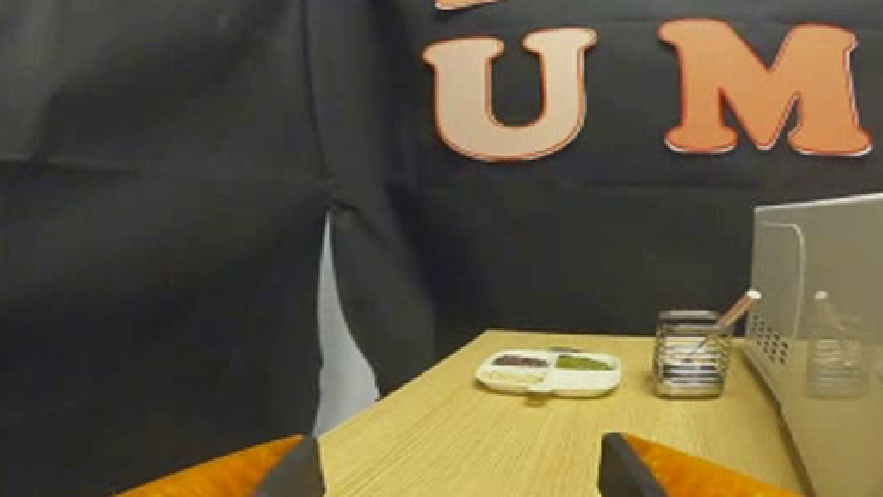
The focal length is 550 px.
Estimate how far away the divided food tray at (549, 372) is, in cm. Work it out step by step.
True size: about 16.7 cm
Opposite edges: (477, 368), (620, 376)
Size in pixels = sqrt((620 - 477)^2 + (376 - 368)^2) = 143 px
Distance = focal length * true size / size in pixels = 550 * 16.7 / 143 = 64.2 cm
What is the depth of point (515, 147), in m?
0.998
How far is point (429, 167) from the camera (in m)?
1.062
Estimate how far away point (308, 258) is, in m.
1.112
